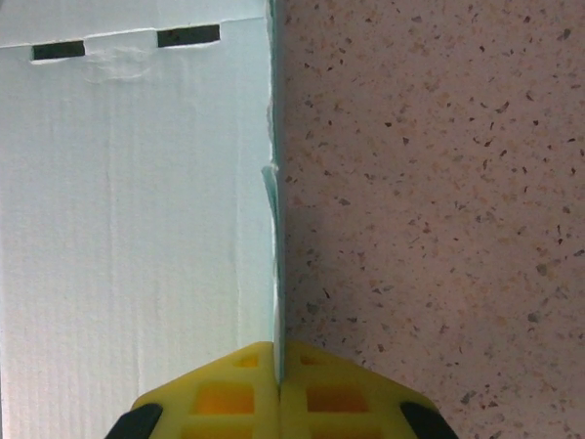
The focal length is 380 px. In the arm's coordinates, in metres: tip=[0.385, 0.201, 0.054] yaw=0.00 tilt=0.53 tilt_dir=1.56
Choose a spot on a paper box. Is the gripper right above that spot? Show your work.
Paper box: pixel (137, 213)
Going straight down, the gripper lands at: (278, 332)
Gap right in the image ≈ -0.048 m
Gap up in the image ≈ 0.040 m
Image right, in the arm's axes = (cos(yaw), sin(yaw)) = (cos(0.00), sin(0.00)) = (1.000, 0.000)
Image up, in the arm's axes = (-sin(yaw), cos(yaw)) = (0.000, 1.000)
Move = gap right × image right + gap up × image up = -0.048 × (1.000, 0.000) + 0.040 × (0.000, 1.000) = (-0.048, 0.040) m
Goal = tip + move = (0.385, 0.201) + (-0.048, 0.040) = (0.337, 0.241) m
Distance to move = √((-0.048)² + 0.040²) = 0.062 m
Lined up (within 0.02 m)? 0.062 ≥ 0.02, so no
